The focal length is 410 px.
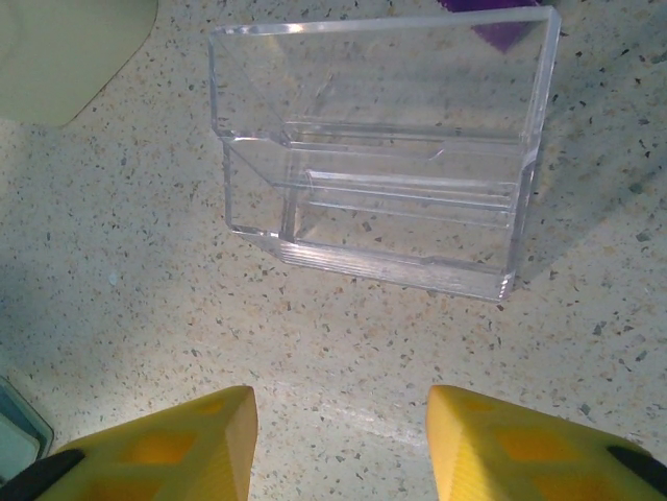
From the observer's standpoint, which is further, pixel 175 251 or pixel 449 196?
pixel 175 251

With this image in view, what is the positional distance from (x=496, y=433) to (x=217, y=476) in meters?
0.05

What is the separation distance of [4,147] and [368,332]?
11.11 inches

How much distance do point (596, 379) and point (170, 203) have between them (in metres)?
0.22

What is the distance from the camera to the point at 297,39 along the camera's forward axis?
18.7cm

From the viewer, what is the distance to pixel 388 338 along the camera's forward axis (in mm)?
183

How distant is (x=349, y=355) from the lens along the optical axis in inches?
7.53

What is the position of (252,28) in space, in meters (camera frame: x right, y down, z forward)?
(-0.040, -0.108, 0.195)

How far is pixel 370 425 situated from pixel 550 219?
11.9 cm

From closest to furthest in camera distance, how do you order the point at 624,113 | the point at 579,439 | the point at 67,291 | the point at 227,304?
the point at 579,439 → the point at 624,113 → the point at 227,304 → the point at 67,291

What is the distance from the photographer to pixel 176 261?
22.7 cm

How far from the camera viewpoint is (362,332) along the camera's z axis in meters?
0.19

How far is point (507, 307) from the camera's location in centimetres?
16.3

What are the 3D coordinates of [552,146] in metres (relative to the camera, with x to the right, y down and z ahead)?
(0.081, -0.040, 0.151)

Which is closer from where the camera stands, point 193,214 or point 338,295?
point 338,295

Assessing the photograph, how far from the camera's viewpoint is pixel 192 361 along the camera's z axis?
229 mm

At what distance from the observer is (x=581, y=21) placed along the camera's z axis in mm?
144

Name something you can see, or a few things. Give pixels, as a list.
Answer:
- empty clear plastic stand (380, 157)
